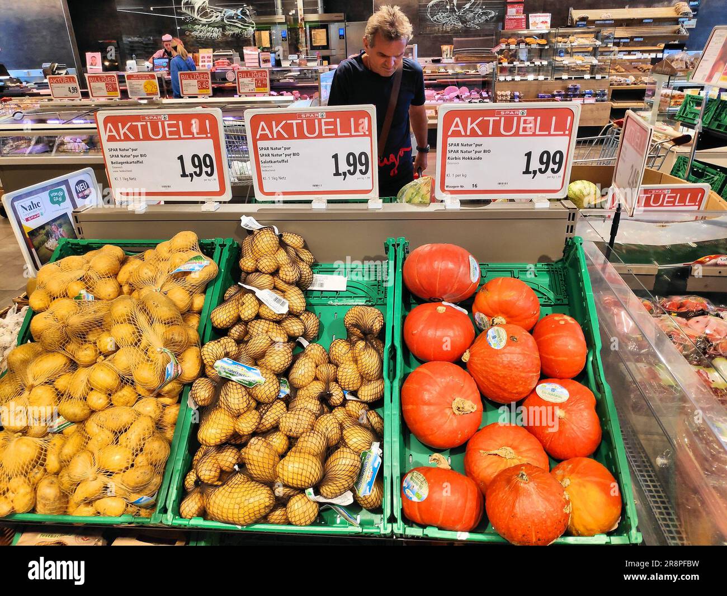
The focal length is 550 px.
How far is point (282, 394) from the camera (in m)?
0.972
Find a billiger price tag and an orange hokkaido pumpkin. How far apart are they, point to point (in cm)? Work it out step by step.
Billiger price tag: pixel (506, 150), depth: about 108.1 cm
Orange hokkaido pumpkin: pixel (440, 404), depth: about 90.2 cm
Gap in the image plane: about 48.9 cm
Depth gap = 108.1 - 90.2 = 17.9 cm
Distance = sqrt(gap in the image plane^2 + depth gap^2) = sqrt(48.9^2 + 17.9^2) = 52.1 cm
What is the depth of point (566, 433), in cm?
89.7
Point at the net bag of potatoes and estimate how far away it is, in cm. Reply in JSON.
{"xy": [79, 278], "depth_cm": 107.0}
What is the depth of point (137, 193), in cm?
122.0
